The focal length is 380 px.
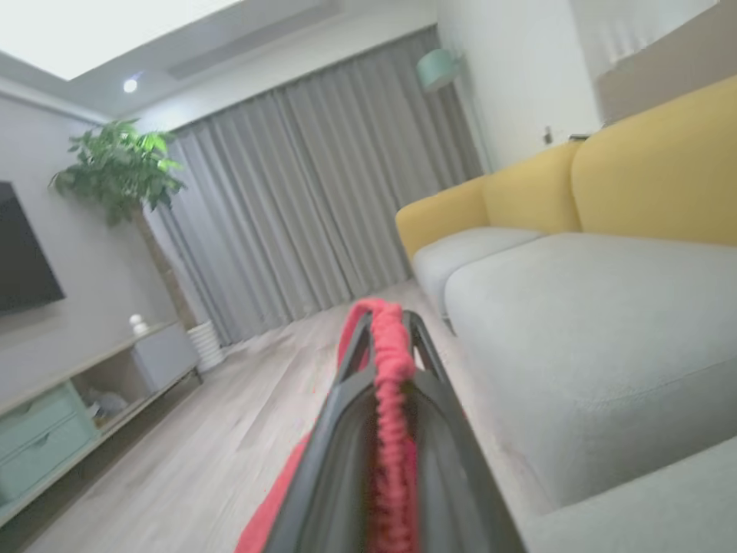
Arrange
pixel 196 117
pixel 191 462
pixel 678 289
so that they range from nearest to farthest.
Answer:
pixel 678 289
pixel 191 462
pixel 196 117

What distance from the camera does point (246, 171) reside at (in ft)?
11.582

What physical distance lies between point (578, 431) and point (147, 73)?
3.653 metres

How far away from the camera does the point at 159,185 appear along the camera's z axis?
279.1 centimetres

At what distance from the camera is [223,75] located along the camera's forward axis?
3285 millimetres

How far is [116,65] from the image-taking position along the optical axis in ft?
9.103

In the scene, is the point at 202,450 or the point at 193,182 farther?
the point at 193,182

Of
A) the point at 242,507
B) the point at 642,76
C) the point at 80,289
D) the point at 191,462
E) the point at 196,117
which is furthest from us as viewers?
the point at 196,117

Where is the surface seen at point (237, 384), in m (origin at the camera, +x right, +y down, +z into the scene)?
(-0.817, 0.679, 2.360)

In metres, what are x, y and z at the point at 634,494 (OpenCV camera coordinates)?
(0.228, 0.187, 0.294)

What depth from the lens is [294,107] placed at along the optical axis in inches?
135.04

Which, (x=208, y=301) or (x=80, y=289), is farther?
(x=208, y=301)

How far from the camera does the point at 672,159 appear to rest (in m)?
0.888

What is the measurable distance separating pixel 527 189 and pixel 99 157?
275.4 cm

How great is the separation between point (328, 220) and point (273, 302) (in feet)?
3.171

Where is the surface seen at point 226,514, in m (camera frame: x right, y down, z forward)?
(-0.430, 0.721, 1.105)

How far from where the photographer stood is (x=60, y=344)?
2.133 metres

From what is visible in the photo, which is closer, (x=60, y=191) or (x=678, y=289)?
(x=678, y=289)

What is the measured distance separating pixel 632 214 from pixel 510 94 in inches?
62.02

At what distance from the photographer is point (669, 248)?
2.740 ft

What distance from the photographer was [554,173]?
4.966 feet

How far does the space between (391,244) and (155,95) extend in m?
2.389

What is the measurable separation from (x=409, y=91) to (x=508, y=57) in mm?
1331
